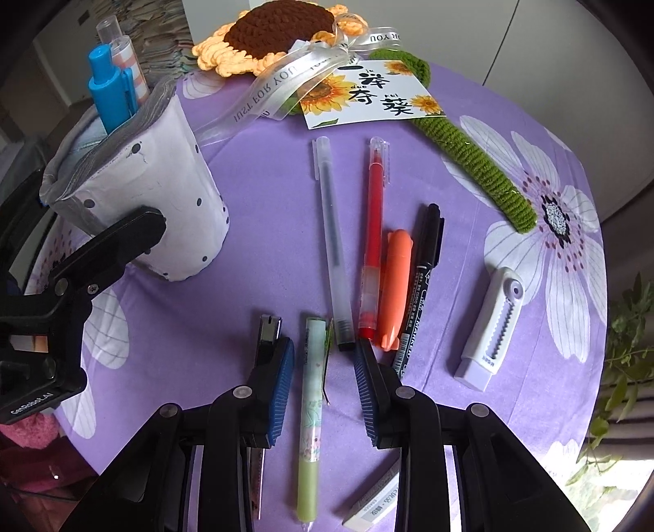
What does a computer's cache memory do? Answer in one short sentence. It keeps frequently used data close to the processor so it can be reached quickly.
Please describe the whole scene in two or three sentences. Pens, markers and other stationery are spread over a purple cloth printed with large white flowers. A soft white pouch holding more items is on the left, and a crocheted flower with a ribbon and a card lies at the back. Black gripper jaws with blue pads reach in from the bottom, and another black gripper is at the left.
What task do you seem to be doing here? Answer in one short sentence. I seem to be picking up or sorting pens and other stationery on a table.
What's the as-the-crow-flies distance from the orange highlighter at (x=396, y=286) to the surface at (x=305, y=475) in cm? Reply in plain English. Around 11.1 centimeters.
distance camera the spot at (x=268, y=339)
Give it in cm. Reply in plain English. It's about 11.8 centimeters away.
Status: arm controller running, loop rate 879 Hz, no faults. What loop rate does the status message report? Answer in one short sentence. The reported loop rate is 879 Hz.
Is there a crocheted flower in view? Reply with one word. Yes
